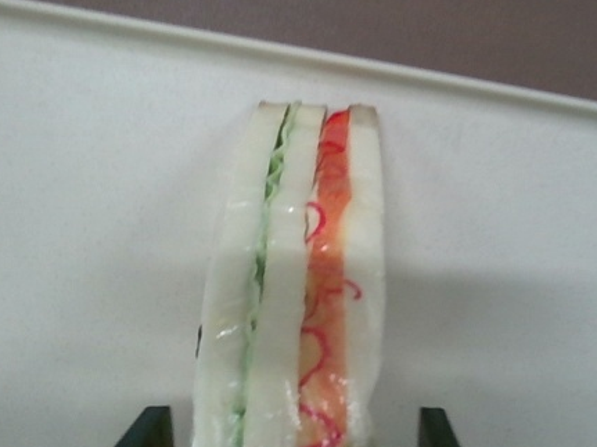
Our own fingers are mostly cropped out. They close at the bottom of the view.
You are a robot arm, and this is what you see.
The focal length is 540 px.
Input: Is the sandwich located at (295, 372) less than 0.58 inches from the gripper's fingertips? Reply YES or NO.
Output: NO
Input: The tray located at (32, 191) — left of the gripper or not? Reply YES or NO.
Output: YES
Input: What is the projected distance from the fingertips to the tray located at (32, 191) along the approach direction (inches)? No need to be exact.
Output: 2 inches
